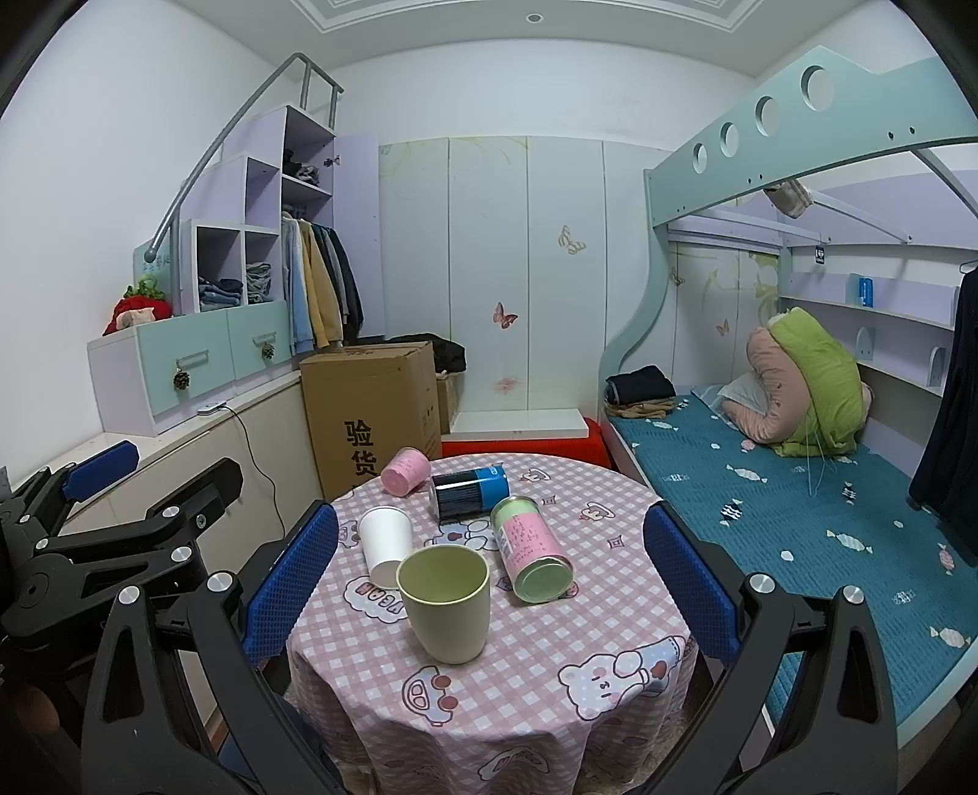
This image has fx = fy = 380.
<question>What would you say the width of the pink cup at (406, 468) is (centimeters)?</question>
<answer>around 9.1 cm</answer>
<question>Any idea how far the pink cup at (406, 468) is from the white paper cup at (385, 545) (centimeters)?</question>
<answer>around 21.5 cm</answer>
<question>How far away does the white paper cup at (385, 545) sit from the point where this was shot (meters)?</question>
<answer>around 0.401 m</answer>
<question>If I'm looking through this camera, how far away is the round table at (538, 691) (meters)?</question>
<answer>around 0.258 m</answer>
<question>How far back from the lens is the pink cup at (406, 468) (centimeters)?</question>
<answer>around 60.9 cm</answer>
